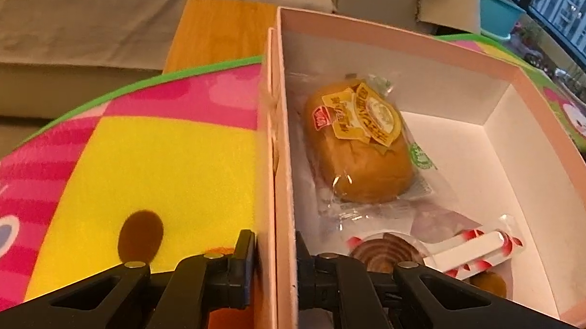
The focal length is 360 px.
[request] How far from the camera would you say the colourful mat at (170, 163) is (millimeters)? Leave out the unit.
[reply] 196
[request] Point to a wrapped swirl lollipop, then give the depth in millimeters.
[reply] (387, 252), 160 millimetres
